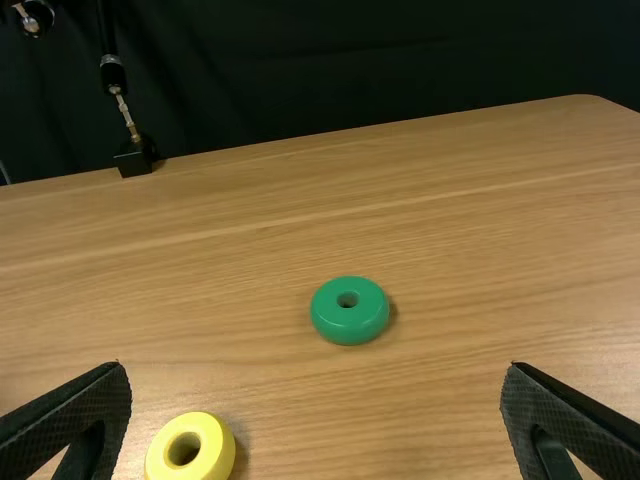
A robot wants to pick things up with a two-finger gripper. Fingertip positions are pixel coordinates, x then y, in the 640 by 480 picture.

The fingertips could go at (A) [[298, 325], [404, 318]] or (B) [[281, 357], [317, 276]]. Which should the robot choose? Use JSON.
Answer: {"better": "A", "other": "slips"}

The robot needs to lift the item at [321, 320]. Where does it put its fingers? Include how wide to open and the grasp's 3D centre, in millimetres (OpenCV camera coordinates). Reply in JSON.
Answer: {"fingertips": [[299, 320], [402, 310]], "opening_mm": 78, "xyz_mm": [28, 56, 292]}

